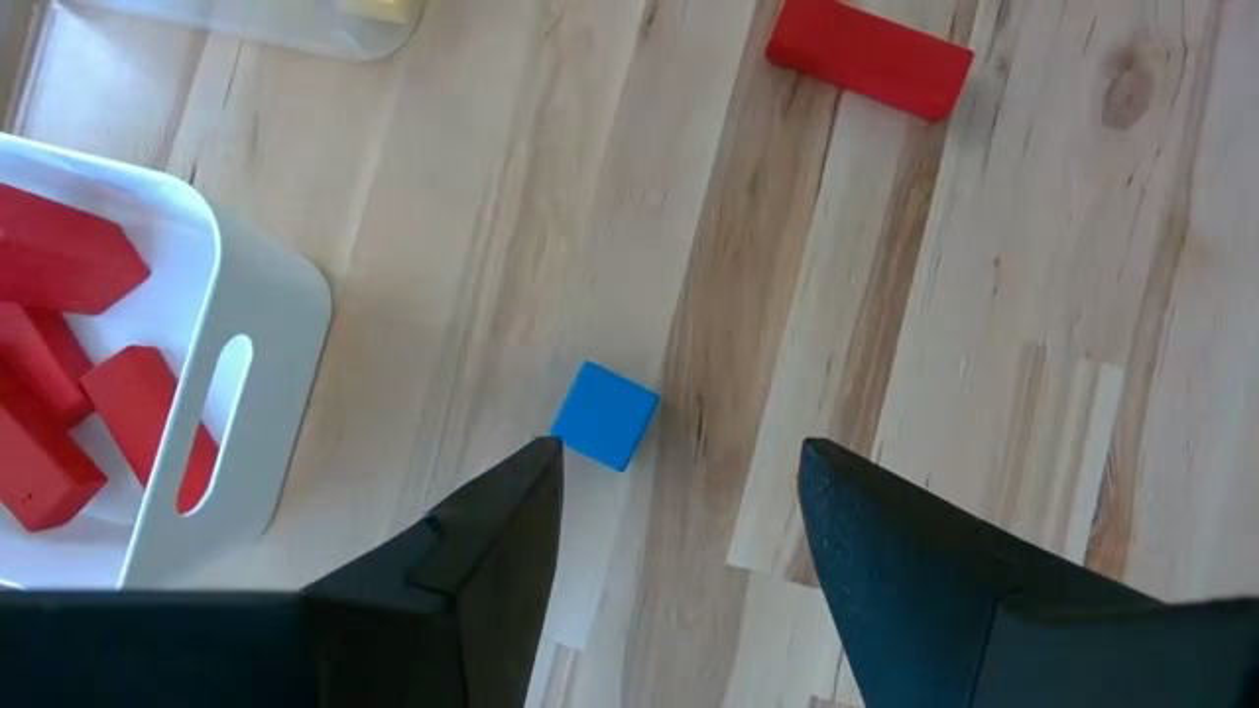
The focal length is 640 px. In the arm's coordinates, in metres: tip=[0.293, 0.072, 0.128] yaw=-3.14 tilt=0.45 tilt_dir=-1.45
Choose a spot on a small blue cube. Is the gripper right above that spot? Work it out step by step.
Small blue cube: at (610, 404)
Where the gripper would land: (681, 442)
Gap right in the picture ≈ -0.025 m
Gap up in the picture ≈ 0.014 m
Picture right, in the arm's axes = (cos(yaw), sin(yaw)) = (cos(-3.14), sin(-3.14)) = (-1.000, -0.002)
Picture up, in the arm's axes = (-sin(yaw), cos(yaw)) = (0.002, -1.000)
Move = gap right × picture right + gap up × picture up = -0.025 × (-1.000, -0.002) + 0.014 × (0.002, -1.000) = (0.025, -0.014) m
New position = tip + move = (0.293, 0.072) + (0.025, -0.014) = (0.318, 0.058) m
Length of the move = √(0.025² + (-0.014)²) = 0.029 m
Lined up (within 0.02 m)? 0.029 ≥ 0.02, so no
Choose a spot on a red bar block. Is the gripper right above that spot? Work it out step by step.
Red bar block: at (837, 42)
Where the gripper would land: (681, 442)
Gap right in the picture ≈ 0.061 m
Gap up in the picture ≈ 0.156 m
Picture right, in the arm's axes = (cos(yaw), sin(yaw)) = (cos(-3.14), sin(-3.14)) = (-1.000, -0.002)
Picture up, in the arm's axes = (-sin(yaw), cos(yaw)) = (0.002, -1.000)
Move = gap right × picture right + gap up × picture up = 0.061 × (-1.000, -0.002) + 0.156 × (0.002, -1.000) = (-0.061, -0.156) m
New position = tip + move = (0.293, 0.072) + (-0.061, -0.156) = (0.232, -0.084) m
Length of the move = √((-0.061)² + (-0.156)²) = 0.168 m
Lined up (within 0.02 m)? 0.168 ≥ 0.02, so no
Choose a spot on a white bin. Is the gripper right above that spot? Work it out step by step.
White bin: at (229, 307)
Where the gripper would land: (681, 442)
Gap right in the picture ≈ -0.136 m
Gap up in the picture ≈ 0.042 m
Picture right, in the arm's axes = (cos(yaw), sin(yaw)) = (cos(-3.14), sin(-3.14)) = (-1.000, -0.002)
Picture up, in the arm's axes = (-sin(yaw), cos(yaw)) = (0.002, -1.000)
Move = gap right × picture right + gap up × picture up = -0.136 × (-1.000, -0.002) + 0.042 × (0.002, -1.000) = (0.136, -0.042) m
New position = tip + move = (0.293, 0.072) + (0.136, -0.042) = (0.429, 0.030) m
Length of the move = √(0.136² + (-0.042)²) = 0.142 m
Lined up (within 0.02 m)? 0.142 ≥ 0.02, so no
